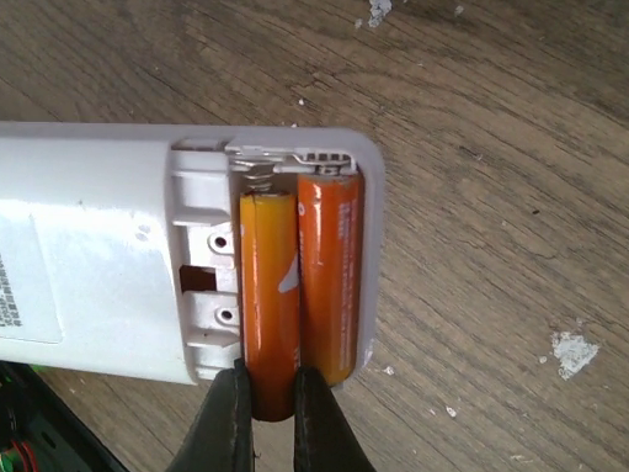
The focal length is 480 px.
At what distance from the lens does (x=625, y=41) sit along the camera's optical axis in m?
0.171

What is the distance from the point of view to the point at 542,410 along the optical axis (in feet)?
0.690

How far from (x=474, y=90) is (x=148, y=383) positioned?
25.2 centimetres

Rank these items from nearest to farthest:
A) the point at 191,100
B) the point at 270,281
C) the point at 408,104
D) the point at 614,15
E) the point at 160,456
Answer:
the point at 270,281 < the point at 614,15 < the point at 408,104 < the point at 191,100 < the point at 160,456

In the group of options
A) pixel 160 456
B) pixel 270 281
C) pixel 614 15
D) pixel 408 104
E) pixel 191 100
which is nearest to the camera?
pixel 270 281

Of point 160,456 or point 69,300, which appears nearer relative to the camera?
point 69,300

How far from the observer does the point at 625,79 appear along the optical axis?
173mm

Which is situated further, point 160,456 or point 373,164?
point 160,456

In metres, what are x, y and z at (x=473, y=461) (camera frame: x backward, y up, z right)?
(-0.228, -0.104, 0.073)

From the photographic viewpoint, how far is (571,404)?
20.5 cm

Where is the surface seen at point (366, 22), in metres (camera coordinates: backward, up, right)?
(-0.202, 0.090, 0.022)

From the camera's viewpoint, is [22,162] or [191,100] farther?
[191,100]

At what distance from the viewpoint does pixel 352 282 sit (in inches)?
3.48

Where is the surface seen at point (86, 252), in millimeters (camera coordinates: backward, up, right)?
(-88, -3, -43)

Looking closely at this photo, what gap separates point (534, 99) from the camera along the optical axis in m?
0.185

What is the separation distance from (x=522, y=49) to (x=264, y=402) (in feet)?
0.536

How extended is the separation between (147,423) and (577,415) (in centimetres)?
24.7

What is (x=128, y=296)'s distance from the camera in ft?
0.299

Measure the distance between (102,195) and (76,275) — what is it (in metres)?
0.018

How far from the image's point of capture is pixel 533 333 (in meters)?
0.205

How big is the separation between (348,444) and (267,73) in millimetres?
192

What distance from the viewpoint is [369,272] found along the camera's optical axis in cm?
9.2

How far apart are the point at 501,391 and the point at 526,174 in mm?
95
